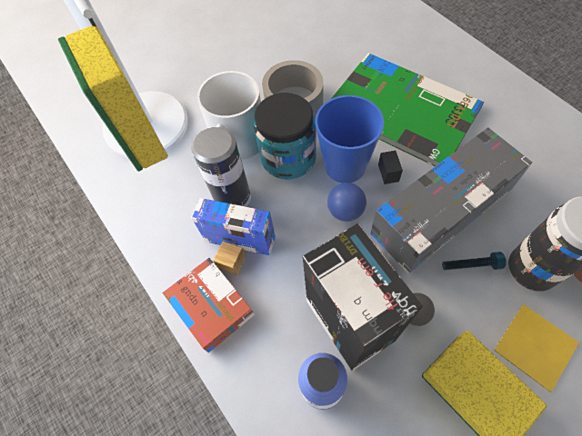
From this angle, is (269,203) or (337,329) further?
(269,203)

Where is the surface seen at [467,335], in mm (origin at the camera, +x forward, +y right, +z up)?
(480, 204, -136)

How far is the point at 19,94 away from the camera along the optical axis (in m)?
2.04

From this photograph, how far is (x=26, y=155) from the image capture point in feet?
6.13

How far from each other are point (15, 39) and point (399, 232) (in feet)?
2.59

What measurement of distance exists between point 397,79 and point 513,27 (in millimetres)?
1805

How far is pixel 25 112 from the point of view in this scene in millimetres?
1983

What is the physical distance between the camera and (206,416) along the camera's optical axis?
52.99 inches

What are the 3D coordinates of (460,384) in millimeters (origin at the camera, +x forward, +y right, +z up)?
(456, 186, -183)

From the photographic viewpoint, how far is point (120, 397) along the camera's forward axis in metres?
1.39

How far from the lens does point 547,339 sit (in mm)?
502

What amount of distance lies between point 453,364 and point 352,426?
13.3 centimetres

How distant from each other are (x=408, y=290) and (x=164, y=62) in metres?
0.61

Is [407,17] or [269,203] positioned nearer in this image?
[269,203]

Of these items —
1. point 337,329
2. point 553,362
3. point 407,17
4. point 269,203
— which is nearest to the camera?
point 337,329

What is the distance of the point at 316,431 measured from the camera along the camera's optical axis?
477 millimetres

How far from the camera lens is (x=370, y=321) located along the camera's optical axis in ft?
1.22
